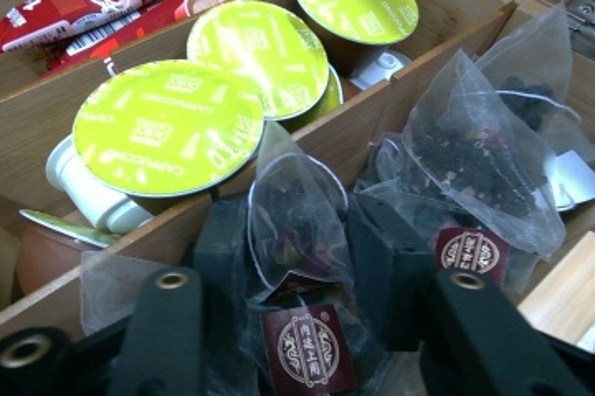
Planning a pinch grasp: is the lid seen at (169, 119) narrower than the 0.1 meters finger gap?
Yep.
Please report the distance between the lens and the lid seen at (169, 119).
0.100 meters from the camera.
